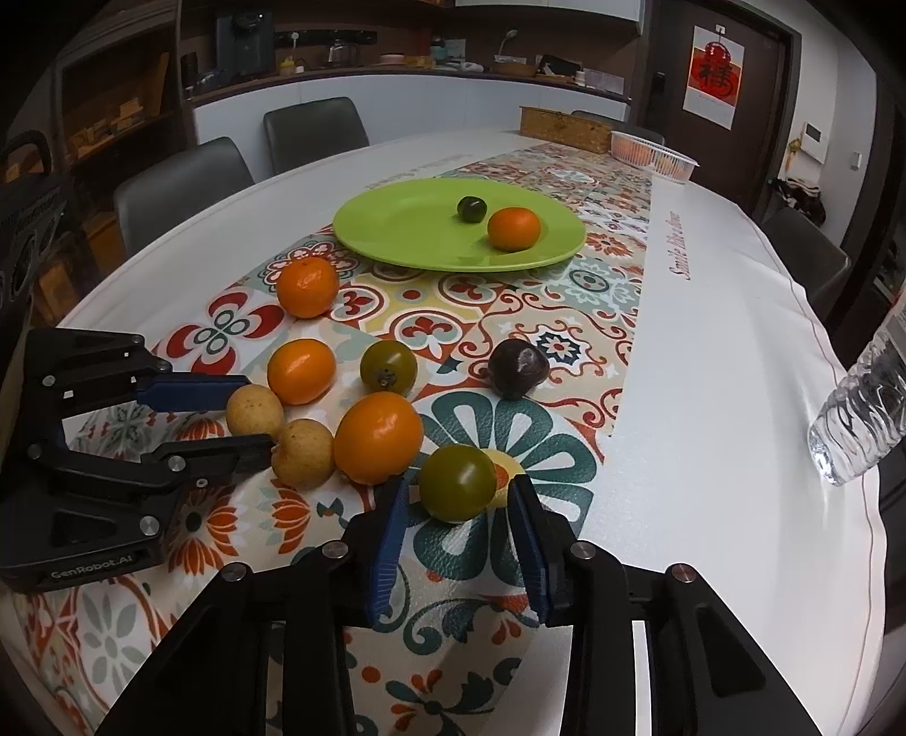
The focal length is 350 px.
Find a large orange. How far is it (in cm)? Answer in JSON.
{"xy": [310, 282], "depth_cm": 18.3}
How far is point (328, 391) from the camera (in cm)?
16.6
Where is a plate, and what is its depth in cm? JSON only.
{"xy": [404, 223], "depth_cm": 28.8}
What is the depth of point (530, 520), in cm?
9.1
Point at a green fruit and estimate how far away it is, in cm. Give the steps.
Location: (457, 481)
Edges: (418, 483), (496, 483)
Size in the image = 496 - 418 = 78 px
Actual size: about 2.7 cm
Distance = focal length * actual size / size in the image = 350 * 2.7 / 78 = 12.1 cm
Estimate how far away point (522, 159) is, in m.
0.540
